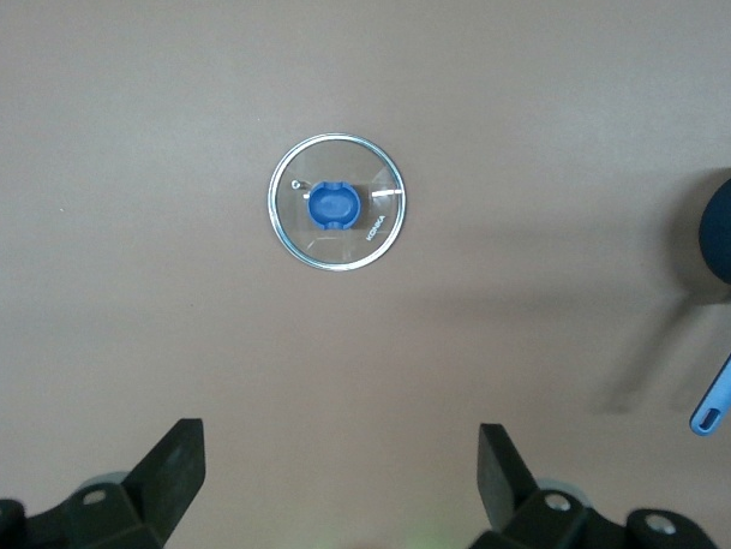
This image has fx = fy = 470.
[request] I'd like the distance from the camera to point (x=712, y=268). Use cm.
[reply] 56.4
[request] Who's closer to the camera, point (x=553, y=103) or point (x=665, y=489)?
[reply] point (x=553, y=103)
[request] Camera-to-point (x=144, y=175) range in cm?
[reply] 59.6
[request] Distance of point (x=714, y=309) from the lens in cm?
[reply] 60.3
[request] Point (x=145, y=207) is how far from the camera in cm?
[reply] 60.3
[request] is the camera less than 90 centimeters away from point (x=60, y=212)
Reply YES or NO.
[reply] YES.
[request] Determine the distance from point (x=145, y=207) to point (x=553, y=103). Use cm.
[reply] 53.0
